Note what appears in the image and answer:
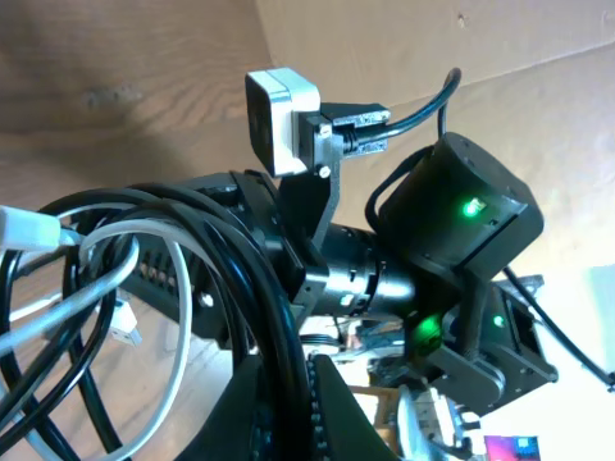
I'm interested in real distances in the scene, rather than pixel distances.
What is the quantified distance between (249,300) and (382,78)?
0.803 m

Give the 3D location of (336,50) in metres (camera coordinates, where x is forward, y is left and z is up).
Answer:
(0.815, -0.055, 0.352)

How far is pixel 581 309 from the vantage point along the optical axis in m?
3.308

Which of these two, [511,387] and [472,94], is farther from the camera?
[472,94]

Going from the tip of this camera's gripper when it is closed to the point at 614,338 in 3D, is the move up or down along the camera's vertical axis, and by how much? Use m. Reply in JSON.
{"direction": "down", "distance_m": 0.809}

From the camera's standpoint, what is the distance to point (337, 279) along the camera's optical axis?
0.739ft

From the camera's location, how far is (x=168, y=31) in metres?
0.521

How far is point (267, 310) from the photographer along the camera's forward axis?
0.282 feet

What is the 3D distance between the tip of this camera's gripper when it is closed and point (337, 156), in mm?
106

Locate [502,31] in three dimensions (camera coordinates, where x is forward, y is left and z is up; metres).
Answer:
(0.736, -0.340, 0.347)

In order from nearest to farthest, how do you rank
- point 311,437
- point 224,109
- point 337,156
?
point 311,437
point 337,156
point 224,109

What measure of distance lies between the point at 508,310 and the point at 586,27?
66.7 centimetres

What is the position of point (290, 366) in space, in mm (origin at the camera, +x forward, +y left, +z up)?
(82, 4, -27)

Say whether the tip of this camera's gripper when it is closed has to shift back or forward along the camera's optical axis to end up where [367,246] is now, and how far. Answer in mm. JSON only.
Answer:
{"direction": "forward", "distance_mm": 149}

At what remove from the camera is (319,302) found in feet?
0.733

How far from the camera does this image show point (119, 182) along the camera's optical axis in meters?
0.400

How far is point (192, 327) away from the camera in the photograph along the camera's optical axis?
0.198 m

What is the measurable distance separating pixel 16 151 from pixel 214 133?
11.96 inches

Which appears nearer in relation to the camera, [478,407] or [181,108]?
[478,407]

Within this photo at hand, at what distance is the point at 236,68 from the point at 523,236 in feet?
1.933

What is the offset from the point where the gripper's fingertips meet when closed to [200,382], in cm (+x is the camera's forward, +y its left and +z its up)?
(37.1, 11.6, -13.8)

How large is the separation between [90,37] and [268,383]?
434 mm

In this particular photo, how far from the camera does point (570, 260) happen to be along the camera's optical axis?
84.5 centimetres

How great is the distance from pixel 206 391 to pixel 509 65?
72.8cm

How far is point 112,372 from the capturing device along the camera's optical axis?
0.357 meters

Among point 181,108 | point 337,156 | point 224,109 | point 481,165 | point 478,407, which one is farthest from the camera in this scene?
point 224,109
